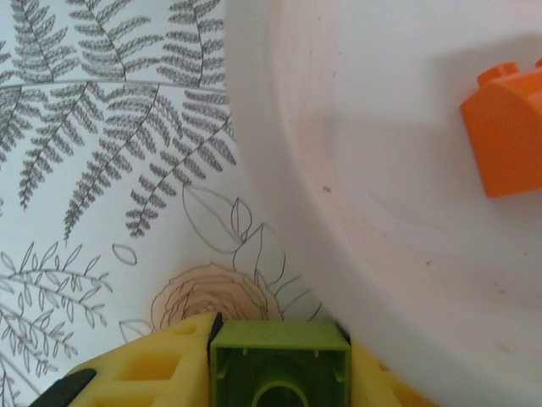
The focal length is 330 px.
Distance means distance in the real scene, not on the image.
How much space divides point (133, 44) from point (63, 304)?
0.09 meters

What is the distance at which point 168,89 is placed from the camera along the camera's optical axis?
106mm

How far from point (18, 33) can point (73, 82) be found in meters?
0.03

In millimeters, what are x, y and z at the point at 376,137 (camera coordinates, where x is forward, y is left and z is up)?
(97, -30, 19)

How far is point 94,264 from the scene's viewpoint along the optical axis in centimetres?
10.3

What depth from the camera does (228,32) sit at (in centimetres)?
10.5

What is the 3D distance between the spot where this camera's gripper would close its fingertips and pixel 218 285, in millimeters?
22

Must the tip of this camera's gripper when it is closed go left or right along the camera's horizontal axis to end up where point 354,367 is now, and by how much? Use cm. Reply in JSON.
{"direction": "right", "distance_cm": 1.8}

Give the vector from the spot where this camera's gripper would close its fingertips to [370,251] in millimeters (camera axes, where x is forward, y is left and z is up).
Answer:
(1, -27, 22)

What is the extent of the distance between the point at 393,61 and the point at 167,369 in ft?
0.33

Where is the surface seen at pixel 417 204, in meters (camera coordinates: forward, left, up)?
(0.094, -0.041, 0.000)

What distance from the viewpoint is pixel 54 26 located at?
0.362 ft

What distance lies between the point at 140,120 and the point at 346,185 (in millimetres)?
68

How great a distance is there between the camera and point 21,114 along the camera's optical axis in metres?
0.11

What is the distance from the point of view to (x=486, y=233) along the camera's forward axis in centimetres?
9.2

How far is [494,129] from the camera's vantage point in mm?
85

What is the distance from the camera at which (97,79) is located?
10.8cm

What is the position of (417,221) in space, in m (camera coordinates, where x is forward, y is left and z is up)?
(0.094, -0.041, -0.005)

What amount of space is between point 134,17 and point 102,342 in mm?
105

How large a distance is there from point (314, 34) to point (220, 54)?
3.0 cm

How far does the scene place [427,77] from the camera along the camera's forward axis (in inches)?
3.84
